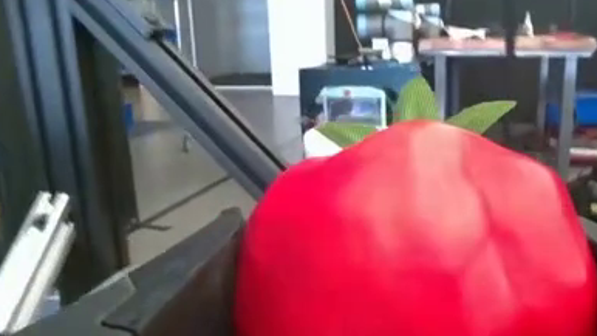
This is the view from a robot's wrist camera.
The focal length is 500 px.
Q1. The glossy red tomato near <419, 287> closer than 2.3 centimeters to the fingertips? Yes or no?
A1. no

